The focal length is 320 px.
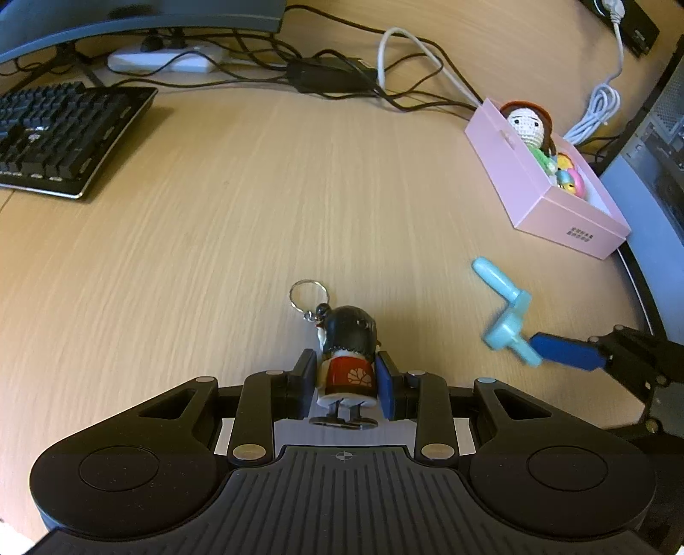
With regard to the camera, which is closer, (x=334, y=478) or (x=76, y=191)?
(x=334, y=478)

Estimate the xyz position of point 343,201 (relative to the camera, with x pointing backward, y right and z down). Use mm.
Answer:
(-251, -1, -69)

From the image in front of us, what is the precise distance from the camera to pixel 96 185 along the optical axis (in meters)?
0.197

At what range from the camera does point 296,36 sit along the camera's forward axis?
0.339m

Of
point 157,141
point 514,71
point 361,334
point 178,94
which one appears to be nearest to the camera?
point 361,334

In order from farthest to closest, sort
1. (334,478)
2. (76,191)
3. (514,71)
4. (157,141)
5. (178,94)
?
(514,71)
(178,94)
(157,141)
(76,191)
(334,478)

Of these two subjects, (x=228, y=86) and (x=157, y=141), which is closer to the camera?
(x=157, y=141)

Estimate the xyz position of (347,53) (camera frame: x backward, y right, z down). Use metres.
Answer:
(-0.363, 0.003, -0.329)

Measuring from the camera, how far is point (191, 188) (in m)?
0.219

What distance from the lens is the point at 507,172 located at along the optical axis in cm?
31.3

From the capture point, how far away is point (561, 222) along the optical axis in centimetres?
29.0

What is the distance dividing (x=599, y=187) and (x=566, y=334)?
0.896 feet

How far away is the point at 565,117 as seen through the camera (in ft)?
1.304

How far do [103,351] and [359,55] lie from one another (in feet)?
1.490

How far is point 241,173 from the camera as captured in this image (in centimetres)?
24.0

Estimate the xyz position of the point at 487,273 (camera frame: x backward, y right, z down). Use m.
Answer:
(-0.239, 0.112, -0.012)

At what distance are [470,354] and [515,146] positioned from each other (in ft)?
0.803

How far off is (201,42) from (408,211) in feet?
1.241

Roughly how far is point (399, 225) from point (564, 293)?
0.625 feet

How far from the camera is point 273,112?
0.302 meters

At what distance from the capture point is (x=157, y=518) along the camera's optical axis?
0.127 ft

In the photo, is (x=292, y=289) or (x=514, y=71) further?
(x=514, y=71)

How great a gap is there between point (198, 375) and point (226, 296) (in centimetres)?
5.1
